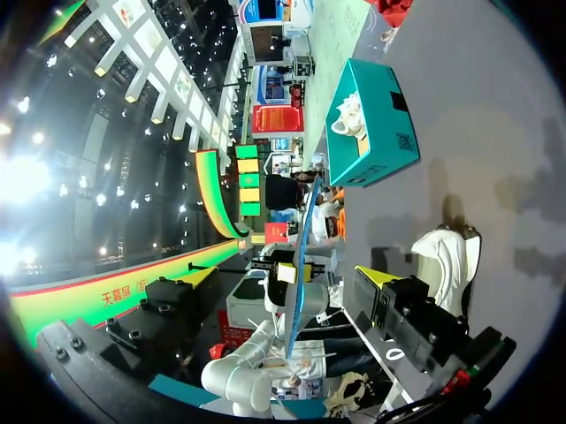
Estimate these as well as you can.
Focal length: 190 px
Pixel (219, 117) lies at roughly 7.83 metres from the camera.
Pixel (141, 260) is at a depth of 4.69 metres.
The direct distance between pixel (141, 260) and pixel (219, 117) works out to 6.95 metres.
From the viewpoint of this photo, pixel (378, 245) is 0.58 metres away.
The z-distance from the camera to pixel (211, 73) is 7.01 metres.
